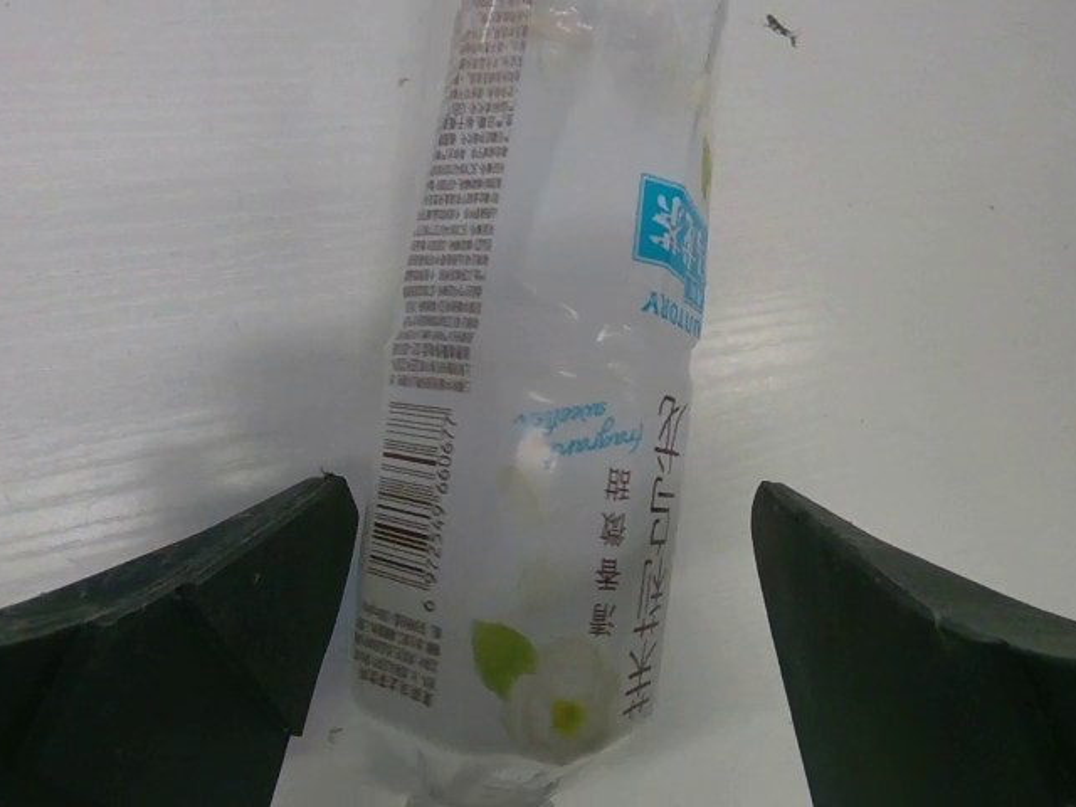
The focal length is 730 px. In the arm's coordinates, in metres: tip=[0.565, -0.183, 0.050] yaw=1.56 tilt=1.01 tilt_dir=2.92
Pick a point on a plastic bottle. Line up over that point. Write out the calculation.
Plastic bottle: pixel (557, 337)
Going straight down, the gripper lands at: (550, 492)
Error right in the image ≈ -0.008 m
Error up in the image ≈ 0.026 m
Image right, in the arm's axes = (cos(yaw), sin(yaw)) = (cos(1.56), sin(1.56)) = (0.011, 1.000)
Image up, in the arm's axes = (-sin(yaw), cos(yaw)) = (-1.000, 0.011)
Move = error right · image right + error up · image up = -0.008 · (0.011, 1.000) + 0.026 · (-1.000, 0.011) = (-0.026, -0.008) m
Goal = tip + move = (0.565, -0.183) + (-0.026, -0.008) = (0.539, -0.191) m
Length of the move = √((-0.026)² + (-0.008)²) = 0.027 m
Lined up to begin with (within 0.02 m)? 0.027 ≥ 0.02, so no
